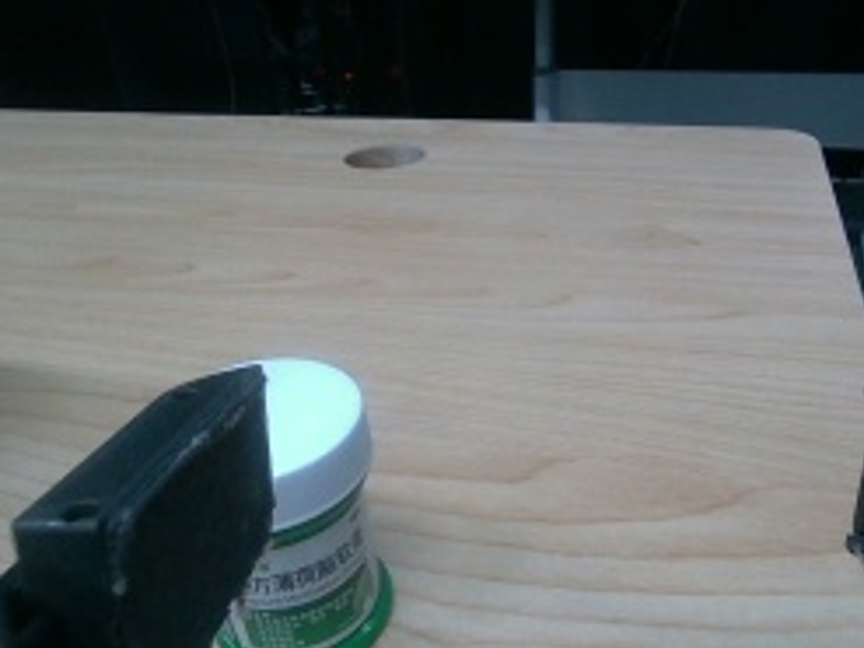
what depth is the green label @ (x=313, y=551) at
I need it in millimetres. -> 141
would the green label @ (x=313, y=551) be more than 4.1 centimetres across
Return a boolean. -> false
